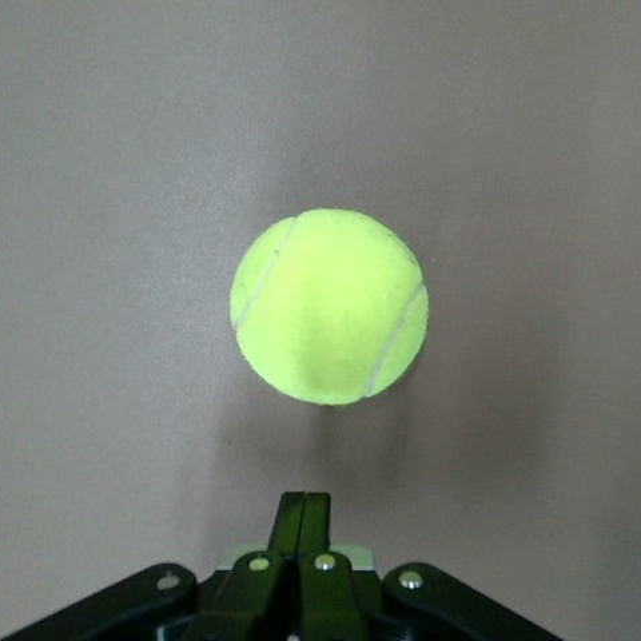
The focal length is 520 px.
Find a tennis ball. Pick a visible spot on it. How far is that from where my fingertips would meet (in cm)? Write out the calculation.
Where the fingertips would meet: pixel (304, 522), depth ≈ 16.4 cm
Tennis ball: pixel (327, 290), depth ≈ 15.5 cm
Forward = object depth − fingertip depth = 15.5 − 16.4 = -0.9 cm
Right of the fingertips ≈ 0.8 cm
Down from the fingertips ≈ -7.3 cm
Total distance = √(forward² + right² + down²) = √((-0.9)² + 0.8² + (-7.3)²) = 7.4 cm
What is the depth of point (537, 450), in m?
0.21
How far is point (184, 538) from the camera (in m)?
0.20
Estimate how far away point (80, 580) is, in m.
0.20
